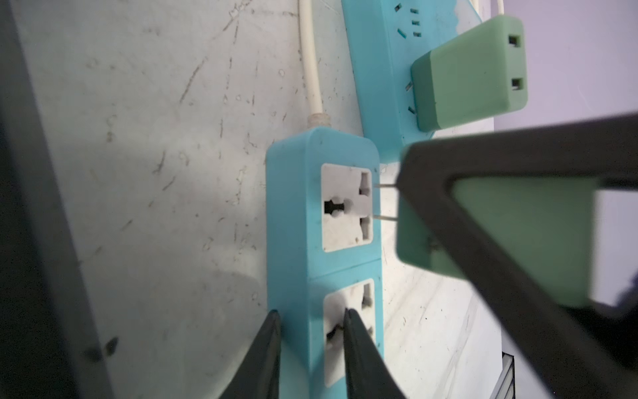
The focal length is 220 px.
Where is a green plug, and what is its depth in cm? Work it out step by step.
Position in the image: (470, 76)
Edge pixels: (460, 35), (481, 118)
Size in the image = sqrt((481 - 460)^2 + (118 - 35)^2) = 86 px
Actual size ≈ 4.0 cm
Distance = focal length * actual size / size in the image = 220 * 4.0 / 86 = 10.2 cm
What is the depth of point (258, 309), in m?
0.104
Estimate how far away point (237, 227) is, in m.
0.099
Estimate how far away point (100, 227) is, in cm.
7.1
